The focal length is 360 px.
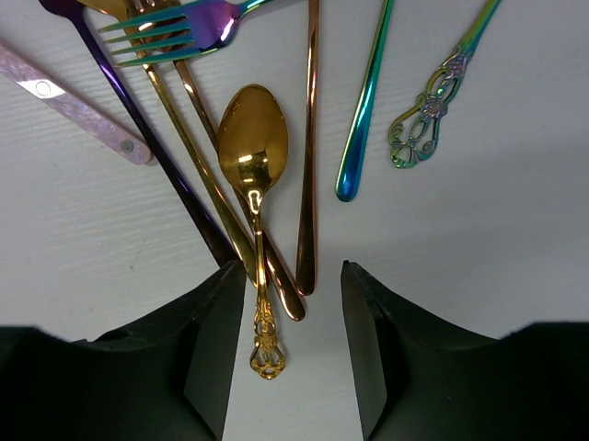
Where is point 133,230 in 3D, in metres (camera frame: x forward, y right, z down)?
(0.197, -0.086, 0.006)

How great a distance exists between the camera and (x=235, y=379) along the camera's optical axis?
216 millimetres

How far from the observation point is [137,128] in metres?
0.18

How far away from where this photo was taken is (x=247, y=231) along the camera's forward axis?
0.20m

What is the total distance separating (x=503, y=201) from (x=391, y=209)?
0.199 feet

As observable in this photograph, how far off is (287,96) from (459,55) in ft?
0.28

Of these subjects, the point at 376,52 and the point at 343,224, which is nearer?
the point at 376,52

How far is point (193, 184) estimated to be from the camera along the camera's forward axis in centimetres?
19.1

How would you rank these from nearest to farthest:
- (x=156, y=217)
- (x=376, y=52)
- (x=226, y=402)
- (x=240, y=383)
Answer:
(x=226, y=402), (x=376, y=52), (x=156, y=217), (x=240, y=383)

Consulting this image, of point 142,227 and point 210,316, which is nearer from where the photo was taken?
point 210,316

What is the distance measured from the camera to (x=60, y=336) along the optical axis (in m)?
0.21

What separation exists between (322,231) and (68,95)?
0.474 ft

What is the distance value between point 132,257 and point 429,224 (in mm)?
164

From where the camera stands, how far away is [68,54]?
17.8cm

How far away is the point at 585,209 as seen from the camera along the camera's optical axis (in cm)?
19.4

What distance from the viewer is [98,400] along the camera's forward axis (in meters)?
0.05

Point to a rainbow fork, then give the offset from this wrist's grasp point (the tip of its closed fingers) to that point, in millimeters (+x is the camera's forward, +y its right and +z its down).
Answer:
(176, 28), offset (24, -55, -113)

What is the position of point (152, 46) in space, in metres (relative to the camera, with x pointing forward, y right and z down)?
(0.174, -0.067, -0.084)
